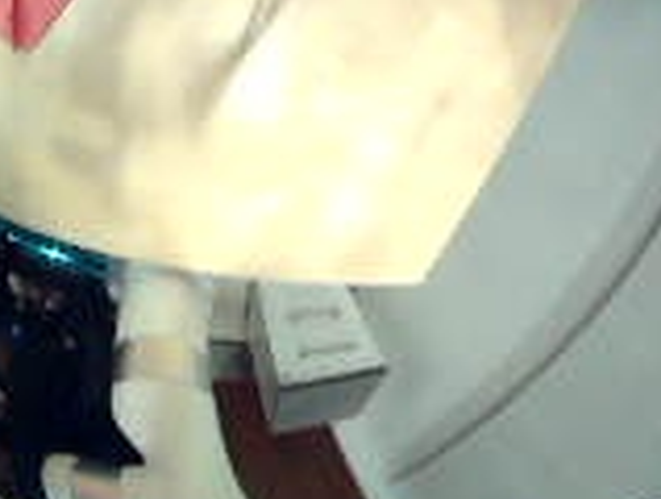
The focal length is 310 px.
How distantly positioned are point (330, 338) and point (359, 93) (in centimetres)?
113.2

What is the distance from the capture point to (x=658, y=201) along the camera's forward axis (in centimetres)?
44.4

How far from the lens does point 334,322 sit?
1.343 metres

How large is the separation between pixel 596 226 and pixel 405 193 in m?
0.585

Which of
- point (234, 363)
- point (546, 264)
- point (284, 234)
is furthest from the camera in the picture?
point (234, 363)

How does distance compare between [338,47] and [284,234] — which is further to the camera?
[284,234]

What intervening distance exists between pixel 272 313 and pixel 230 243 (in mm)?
998

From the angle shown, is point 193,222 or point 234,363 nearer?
point 193,222

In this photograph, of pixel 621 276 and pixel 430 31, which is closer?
pixel 430 31

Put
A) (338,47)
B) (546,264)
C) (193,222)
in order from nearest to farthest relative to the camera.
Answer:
(338,47), (193,222), (546,264)

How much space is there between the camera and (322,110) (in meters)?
0.255

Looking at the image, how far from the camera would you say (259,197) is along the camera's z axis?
0.303 meters

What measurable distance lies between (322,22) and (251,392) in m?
2.298

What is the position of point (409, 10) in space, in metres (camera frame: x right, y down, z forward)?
(0.060, -0.198, 0.204)

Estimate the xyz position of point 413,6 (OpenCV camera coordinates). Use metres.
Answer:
(0.063, -0.201, 0.201)

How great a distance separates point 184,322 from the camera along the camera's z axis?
31.5 centimetres

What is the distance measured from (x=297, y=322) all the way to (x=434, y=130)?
1101 mm

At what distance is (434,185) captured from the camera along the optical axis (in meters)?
0.356

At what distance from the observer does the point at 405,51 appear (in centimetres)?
23.2

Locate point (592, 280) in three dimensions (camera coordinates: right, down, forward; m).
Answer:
(0.608, 0.129, 0.613)

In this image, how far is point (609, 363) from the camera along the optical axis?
58.0 cm

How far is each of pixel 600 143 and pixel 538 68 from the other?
0.467 meters

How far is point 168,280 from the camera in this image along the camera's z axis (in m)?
0.333
